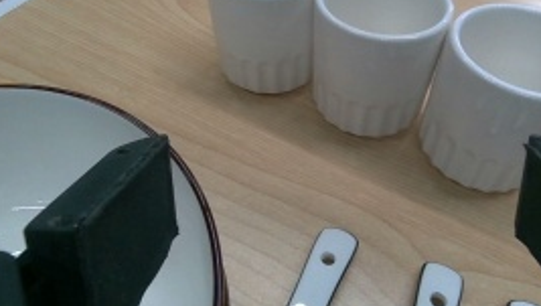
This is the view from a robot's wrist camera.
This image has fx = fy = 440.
Report the depth value at the spot at pixel [256, 221].
(A) 4.7 inches
(B) 8.1 inches
(C) 2.7 inches
-> (B)
If I'm looking through this camera, how far away is the spot at pixel [521, 163]?
(A) 7.3 inches
(B) 10.7 inches
(C) 5.0 inches
-> (A)
Which is closer to the camera if you compare the spot at pixel [465, 138] and the spot at pixel [394, 146]?
(A) the spot at pixel [394, 146]
(B) the spot at pixel [465, 138]
-> (B)
Camera-to-spot at pixel [197, 71] range?
(A) 10.6 inches
(B) 22.8 inches
-> (A)
what depth is the spot at pixel [353, 298] at
(A) 7.1 inches
(B) 10.9 inches
-> (A)
Please report the distance between the lens and the spot at pixel [469, 262].
(A) 7.4 inches
(B) 11.6 inches
-> (A)
